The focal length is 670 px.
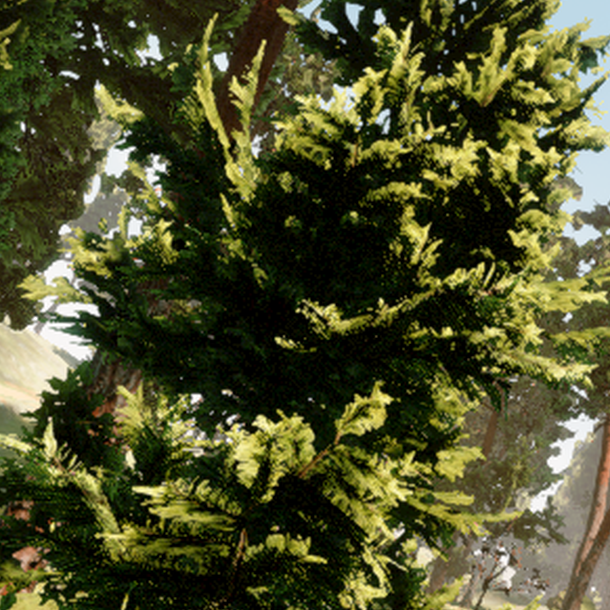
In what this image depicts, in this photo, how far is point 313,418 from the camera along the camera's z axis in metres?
6.19

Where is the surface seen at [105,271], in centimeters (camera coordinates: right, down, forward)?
(-256, -37, 860)

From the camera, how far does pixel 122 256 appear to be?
8.90 meters

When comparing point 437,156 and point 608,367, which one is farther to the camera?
point 608,367

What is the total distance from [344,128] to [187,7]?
29693 mm

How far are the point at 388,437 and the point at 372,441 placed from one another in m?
0.20

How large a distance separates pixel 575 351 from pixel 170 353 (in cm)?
447

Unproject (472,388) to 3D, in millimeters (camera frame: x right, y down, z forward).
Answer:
(1289, 684, 5203)

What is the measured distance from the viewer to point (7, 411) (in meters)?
52.7

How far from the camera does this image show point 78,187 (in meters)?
40.8

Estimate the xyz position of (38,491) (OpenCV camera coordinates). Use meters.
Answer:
(-1.37, 0.97, 3.29)

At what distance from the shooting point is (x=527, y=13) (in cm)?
889

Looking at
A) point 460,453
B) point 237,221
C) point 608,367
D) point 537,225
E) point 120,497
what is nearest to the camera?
point 120,497

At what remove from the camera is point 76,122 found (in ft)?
122

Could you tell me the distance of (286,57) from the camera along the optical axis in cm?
4639

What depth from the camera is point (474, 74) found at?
9.36 m

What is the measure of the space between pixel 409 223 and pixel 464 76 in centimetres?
171

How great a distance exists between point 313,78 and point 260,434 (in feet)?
157

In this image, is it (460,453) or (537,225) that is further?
(460,453)

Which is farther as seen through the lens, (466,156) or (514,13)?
(514,13)

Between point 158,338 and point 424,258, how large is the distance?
88.0 inches

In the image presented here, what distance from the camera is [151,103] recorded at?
28.8 metres

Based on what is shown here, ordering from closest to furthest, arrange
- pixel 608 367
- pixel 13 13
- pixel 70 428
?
pixel 70 428
pixel 13 13
pixel 608 367
